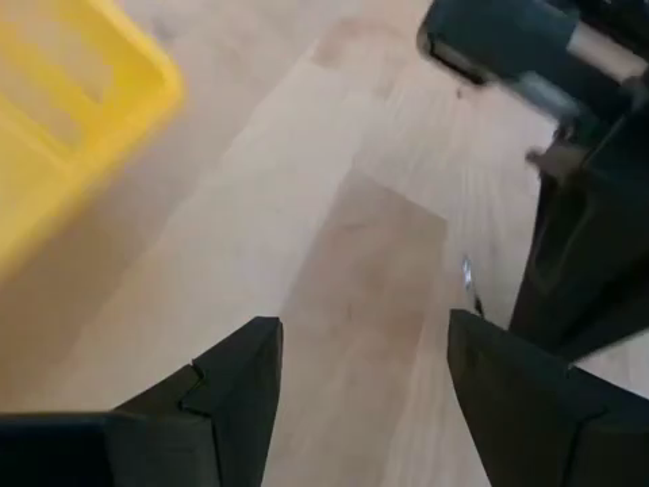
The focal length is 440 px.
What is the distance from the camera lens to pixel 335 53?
221 mm

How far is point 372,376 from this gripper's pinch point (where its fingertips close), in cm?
3.8

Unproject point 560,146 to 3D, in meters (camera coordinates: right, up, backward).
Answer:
(0.071, 0.029, -0.131)

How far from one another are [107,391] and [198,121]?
10.3 cm

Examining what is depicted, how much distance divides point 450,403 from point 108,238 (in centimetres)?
12.1

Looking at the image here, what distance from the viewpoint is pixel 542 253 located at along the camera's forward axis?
13.9 cm

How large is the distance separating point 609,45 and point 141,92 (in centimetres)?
38.0

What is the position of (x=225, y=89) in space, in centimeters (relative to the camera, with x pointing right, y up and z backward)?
(-4.1, 6.4, -18.2)

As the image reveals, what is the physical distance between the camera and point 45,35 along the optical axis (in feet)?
0.366

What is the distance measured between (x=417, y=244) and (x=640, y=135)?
8.2 cm

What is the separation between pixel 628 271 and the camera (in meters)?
0.128

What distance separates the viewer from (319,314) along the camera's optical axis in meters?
0.144

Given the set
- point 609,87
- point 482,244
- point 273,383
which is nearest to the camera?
point 273,383

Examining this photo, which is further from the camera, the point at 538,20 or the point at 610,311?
the point at 610,311

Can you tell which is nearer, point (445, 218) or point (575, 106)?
point (575, 106)

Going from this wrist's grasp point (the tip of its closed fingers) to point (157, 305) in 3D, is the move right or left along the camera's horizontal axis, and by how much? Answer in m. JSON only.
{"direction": "left", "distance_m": 0.059}

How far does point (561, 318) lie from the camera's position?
14.0 centimetres

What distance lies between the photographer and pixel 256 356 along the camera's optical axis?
0.077 m

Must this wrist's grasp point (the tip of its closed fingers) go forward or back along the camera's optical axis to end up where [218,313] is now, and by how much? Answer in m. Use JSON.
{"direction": "forward", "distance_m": 0.024}

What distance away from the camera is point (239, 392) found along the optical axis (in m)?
0.069

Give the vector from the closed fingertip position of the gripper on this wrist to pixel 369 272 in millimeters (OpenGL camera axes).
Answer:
(7, 10, -50)

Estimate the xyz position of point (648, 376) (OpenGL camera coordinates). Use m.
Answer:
(0.135, -0.056, -0.181)

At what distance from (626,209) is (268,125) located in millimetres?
128

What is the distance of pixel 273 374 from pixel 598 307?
10.7 centimetres

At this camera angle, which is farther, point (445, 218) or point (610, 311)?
point (445, 218)

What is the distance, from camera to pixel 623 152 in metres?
0.112

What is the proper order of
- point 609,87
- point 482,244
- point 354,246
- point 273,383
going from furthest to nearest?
1. point 482,244
2. point 354,246
3. point 609,87
4. point 273,383
